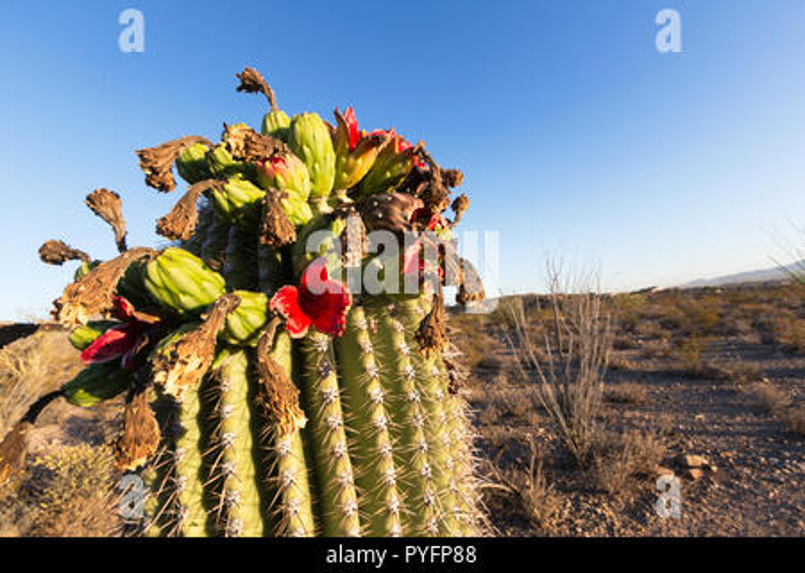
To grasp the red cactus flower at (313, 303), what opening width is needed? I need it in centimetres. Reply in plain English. Just about 5.9cm.
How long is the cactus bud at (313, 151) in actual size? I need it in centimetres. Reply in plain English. around 7.1cm
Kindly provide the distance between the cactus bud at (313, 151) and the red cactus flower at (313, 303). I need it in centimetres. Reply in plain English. They're about 12.7cm apart.
